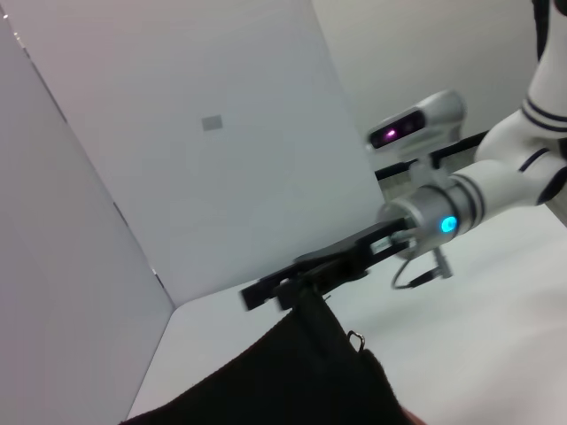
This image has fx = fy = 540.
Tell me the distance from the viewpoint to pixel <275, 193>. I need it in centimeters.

86.3 centimeters

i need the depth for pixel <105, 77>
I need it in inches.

31.1 inches

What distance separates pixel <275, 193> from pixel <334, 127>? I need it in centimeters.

14.0 centimeters

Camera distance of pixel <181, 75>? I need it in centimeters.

79.1 centimeters

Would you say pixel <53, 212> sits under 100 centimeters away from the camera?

yes

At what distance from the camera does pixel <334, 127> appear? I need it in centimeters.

82.2 centimeters

